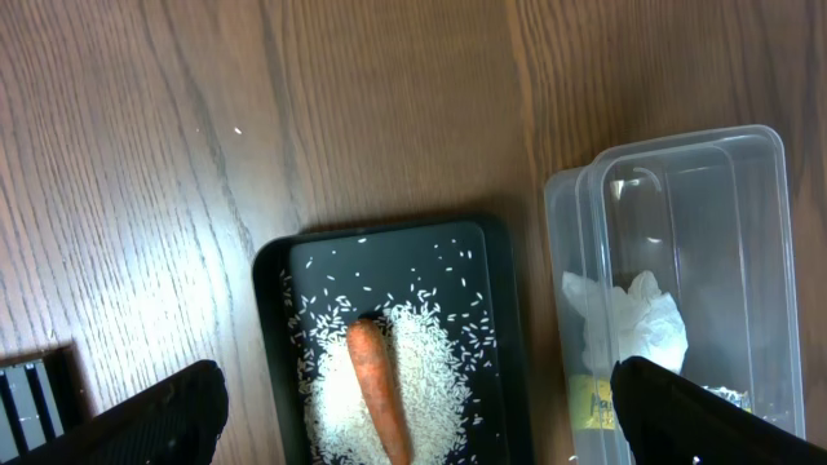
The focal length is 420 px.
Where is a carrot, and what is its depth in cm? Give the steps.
Pixel: (366, 346)
Opposite edges: (364, 397), (394, 388)
Size in the image = √((394 − 364)² + (397 − 388)²) = 31 px
True size ≈ 2.4 cm
Depth = focal length × true size / size in the image = 420 × 2.4 / 31 = 32.5 cm
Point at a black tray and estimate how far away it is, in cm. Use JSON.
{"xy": [377, 252], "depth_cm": 33.7}
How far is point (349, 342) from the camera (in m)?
0.32
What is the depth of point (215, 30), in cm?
31.0
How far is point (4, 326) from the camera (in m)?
0.31
